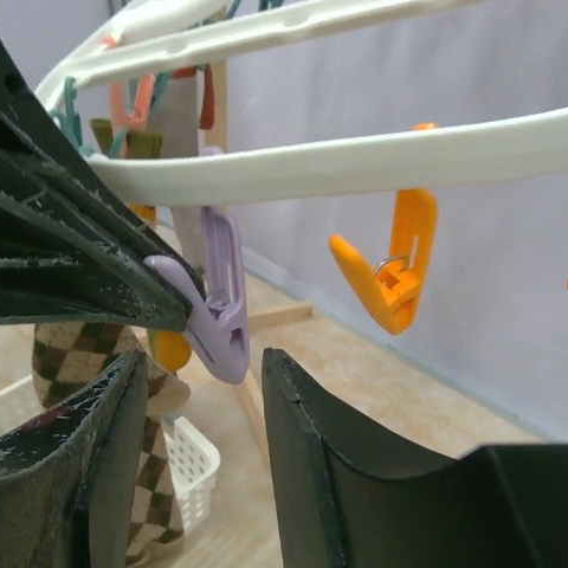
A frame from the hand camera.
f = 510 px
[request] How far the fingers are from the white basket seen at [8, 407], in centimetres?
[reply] It measures 42.3 centimetres.
